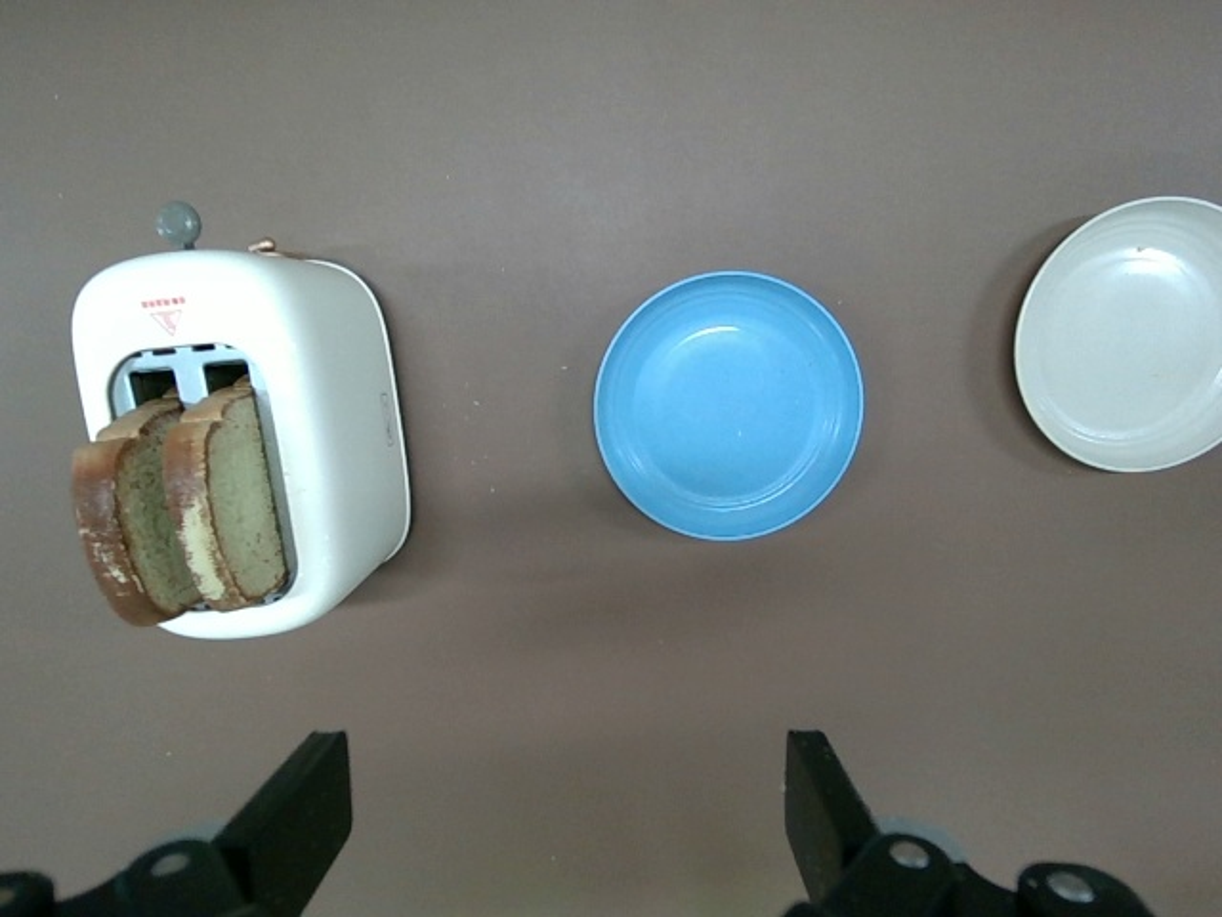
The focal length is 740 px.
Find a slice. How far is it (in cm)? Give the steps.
Position in the image: (125, 524)
Endpoints: (124, 416), (144, 625)
Apparent span = √((144 - 124)² + (625 - 416)²) = 210 px
Physical span ≈ 10.7 cm
Depth = focal length · physical span / apparent span = 740 · 10.7 / 210 = 37.7 cm
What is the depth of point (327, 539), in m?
0.430
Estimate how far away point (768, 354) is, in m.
0.555
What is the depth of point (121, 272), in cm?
39.5
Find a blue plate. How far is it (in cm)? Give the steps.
Position in the image: (728, 392)
Endpoints: (594, 405), (862, 405)
Apparent span = 862 - 594 = 268 px
Physical span ≈ 19.9 cm
Depth = focal length · physical span / apparent span = 740 · 19.9 / 268 = 54.9 cm
